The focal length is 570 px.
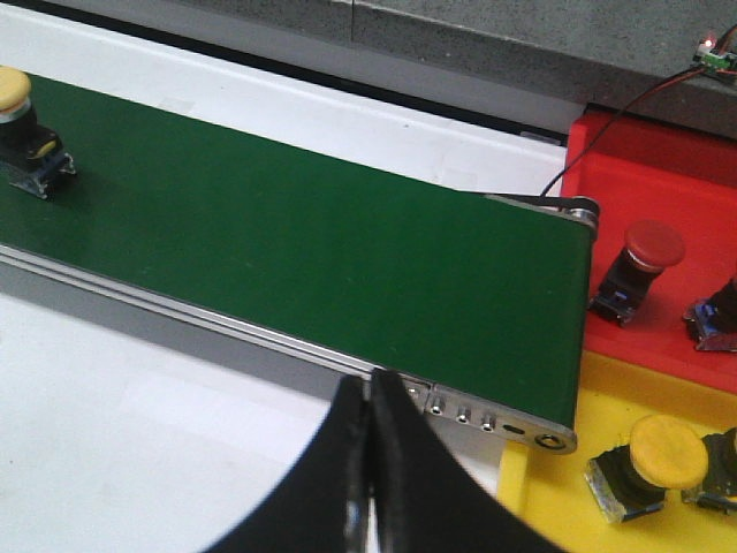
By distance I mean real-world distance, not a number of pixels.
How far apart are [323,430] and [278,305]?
0.247 m

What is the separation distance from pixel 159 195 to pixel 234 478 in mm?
187

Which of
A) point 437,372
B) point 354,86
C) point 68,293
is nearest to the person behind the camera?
point 437,372

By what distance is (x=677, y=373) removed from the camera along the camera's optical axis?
0.363m

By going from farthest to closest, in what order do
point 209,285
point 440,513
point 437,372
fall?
point 209,285 > point 437,372 > point 440,513

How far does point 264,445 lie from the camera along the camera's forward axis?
35.3 centimetres

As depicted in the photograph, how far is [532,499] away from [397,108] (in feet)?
1.214

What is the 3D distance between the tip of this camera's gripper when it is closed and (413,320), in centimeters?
21.7

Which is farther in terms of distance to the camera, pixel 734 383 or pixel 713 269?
pixel 713 269

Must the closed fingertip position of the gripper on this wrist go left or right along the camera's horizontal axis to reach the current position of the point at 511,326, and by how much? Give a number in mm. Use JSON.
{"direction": "right", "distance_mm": 83}

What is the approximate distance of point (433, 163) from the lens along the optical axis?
51.5 cm

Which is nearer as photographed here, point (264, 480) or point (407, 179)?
point (264, 480)

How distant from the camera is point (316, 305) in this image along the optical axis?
33.4 centimetres

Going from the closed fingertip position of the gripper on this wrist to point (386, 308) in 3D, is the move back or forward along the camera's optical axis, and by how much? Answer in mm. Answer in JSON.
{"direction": "forward", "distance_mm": 219}

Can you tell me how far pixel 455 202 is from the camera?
0.390 meters

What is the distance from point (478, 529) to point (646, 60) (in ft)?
1.617

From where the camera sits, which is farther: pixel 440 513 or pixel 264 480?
pixel 264 480

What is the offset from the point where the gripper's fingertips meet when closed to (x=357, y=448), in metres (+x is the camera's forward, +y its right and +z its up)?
(-0.033, -0.004, 0.005)

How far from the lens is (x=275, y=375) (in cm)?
38.2

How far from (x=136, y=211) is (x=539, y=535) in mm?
354

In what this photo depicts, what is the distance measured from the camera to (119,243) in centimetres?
35.2

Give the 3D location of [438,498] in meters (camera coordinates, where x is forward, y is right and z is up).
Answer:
(0.070, 0.009, -0.029)

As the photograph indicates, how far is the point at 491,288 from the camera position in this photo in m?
0.349

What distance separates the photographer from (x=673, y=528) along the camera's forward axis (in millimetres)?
334

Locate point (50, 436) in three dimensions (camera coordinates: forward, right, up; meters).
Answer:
(0.350, -0.192, -0.106)

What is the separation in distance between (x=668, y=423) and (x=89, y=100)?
0.441m

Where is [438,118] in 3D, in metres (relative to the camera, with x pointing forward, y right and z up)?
(0.553, 0.071, 0.141)
